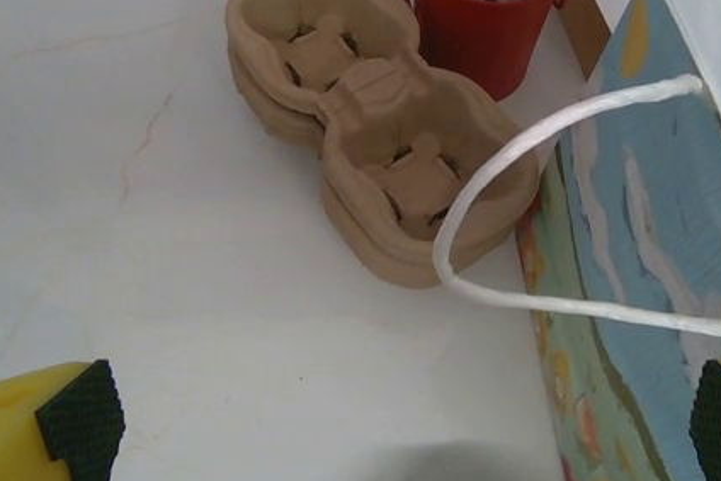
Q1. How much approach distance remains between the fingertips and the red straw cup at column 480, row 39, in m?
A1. Around 0.344 m to go.

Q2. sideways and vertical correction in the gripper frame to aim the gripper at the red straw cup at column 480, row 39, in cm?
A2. Move 5.2 cm right and 5.2 cm down.

